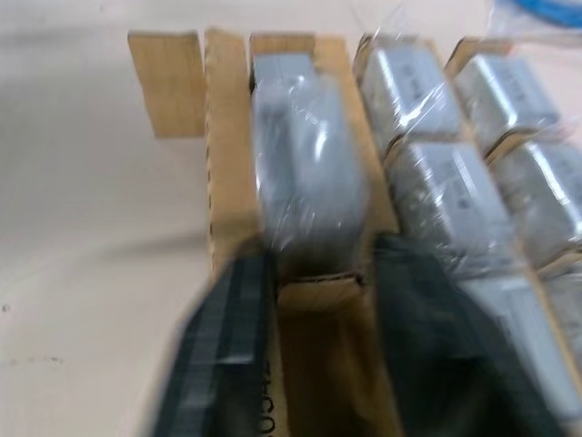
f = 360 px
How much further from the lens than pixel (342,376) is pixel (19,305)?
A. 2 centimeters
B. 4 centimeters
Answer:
A. 2 centimeters
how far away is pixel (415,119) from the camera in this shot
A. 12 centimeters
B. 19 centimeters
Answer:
A. 12 centimeters
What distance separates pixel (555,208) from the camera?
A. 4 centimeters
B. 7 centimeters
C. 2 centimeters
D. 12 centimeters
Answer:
D. 12 centimeters
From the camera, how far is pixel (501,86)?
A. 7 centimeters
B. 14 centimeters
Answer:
B. 14 centimeters
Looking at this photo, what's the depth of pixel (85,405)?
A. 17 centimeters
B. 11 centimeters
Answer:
B. 11 centimeters
